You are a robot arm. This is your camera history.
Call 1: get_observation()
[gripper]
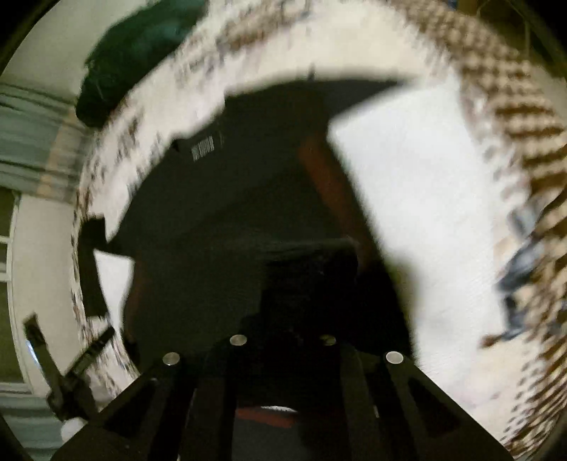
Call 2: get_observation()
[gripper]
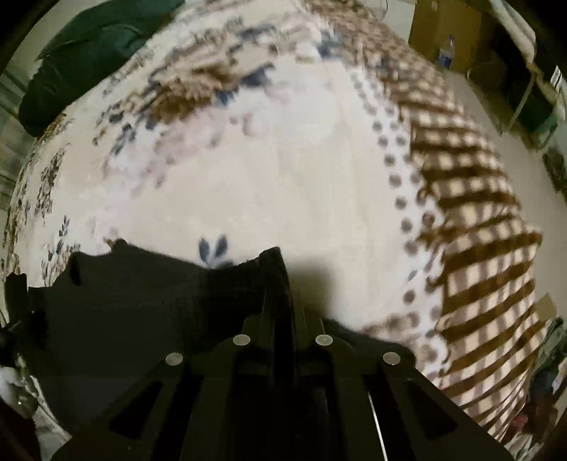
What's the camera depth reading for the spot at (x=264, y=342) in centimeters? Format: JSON {"answer_cm": 8.1}
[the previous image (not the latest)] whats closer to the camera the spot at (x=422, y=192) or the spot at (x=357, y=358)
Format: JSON {"answer": "spot at (x=357, y=358)"}
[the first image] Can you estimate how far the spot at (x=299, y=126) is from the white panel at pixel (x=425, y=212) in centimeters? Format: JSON {"answer_cm": 14.3}
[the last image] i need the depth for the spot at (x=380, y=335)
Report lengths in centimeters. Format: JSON {"answer_cm": 14.6}
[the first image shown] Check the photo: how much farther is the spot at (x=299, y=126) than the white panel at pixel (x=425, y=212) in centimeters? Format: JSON {"answer_cm": 8.1}
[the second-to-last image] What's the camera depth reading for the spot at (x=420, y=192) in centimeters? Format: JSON {"answer_cm": 11.7}
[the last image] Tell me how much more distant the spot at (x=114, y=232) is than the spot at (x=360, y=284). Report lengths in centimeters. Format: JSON {"answer_cm": 6.2}
